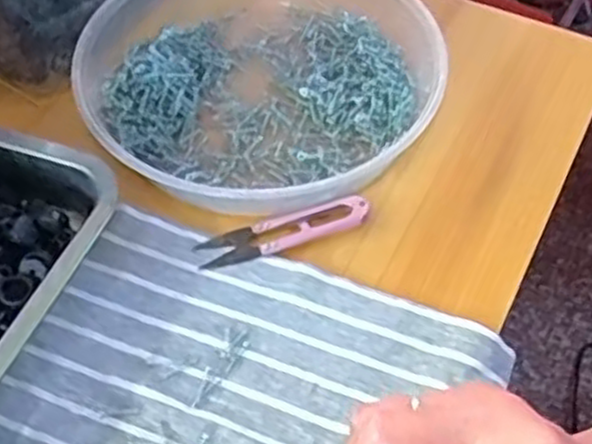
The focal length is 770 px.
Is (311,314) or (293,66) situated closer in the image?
(311,314)

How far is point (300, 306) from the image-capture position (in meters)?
0.42

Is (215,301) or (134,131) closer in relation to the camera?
(215,301)

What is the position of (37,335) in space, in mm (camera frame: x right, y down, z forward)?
(-138, 61, 414)

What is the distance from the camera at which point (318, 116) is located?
502 millimetres

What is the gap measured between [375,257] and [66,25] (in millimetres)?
272

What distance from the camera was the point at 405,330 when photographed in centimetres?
41.0

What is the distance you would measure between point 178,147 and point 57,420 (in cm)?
18.4

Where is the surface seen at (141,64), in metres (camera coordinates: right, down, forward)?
(-0.099, -0.101, 0.509)

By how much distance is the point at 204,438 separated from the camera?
1.234 feet

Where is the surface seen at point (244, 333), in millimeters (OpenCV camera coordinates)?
(-27, 60, 413)

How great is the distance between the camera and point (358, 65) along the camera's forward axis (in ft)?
1.72

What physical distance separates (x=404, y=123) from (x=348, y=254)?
10.3 centimetres

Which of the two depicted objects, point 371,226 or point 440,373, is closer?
point 440,373

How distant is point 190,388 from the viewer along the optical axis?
394 mm

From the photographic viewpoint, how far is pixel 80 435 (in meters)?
0.38

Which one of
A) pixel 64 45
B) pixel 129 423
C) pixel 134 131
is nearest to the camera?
pixel 129 423

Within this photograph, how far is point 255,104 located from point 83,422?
0.23 metres

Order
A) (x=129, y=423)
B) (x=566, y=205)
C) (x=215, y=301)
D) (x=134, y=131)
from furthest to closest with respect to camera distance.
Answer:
(x=566, y=205) → (x=134, y=131) → (x=215, y=301) → (x=129, y=423)

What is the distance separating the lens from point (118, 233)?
0.45 m

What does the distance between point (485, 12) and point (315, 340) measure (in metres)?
0.30

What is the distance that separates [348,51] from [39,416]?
0.31m

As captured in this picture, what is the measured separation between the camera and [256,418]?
1.256 ft
